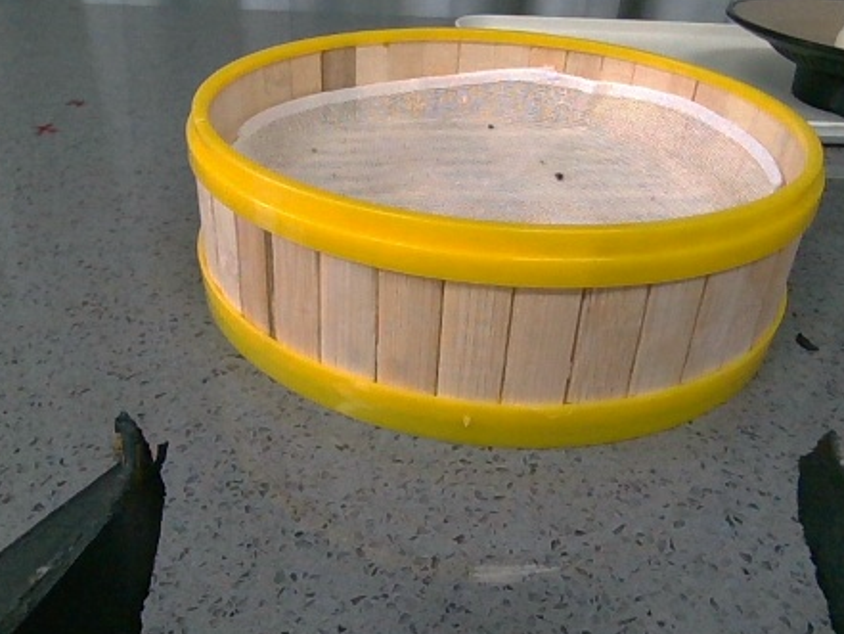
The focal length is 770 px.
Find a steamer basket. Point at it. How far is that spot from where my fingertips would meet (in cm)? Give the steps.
Where the fingertips would meet: at (471, 479), depth ≈ 10.2 cm
Steamer basket: at (464, 330), depth ≈ 19.5 cm
Forward = object depth - fingertip depth = 19.5 - 10.2 = 9.3 cm
Right of the fingertips ≈ 0.6 cm
Down from the fingertips ≈ -1.8 cm
Total distance = sqrt(forward^2 + right^2 + down^2) = sqrt(9.3^2 + 0.6^2 + (-1.8)^2) = 9.5 cm
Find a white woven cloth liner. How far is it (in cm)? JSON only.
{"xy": [527, 144], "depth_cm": 34.2}
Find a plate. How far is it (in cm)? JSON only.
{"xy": [841, 81], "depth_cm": 46.7}
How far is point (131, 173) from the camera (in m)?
0.36
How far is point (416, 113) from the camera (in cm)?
35.8
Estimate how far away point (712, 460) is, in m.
0.21
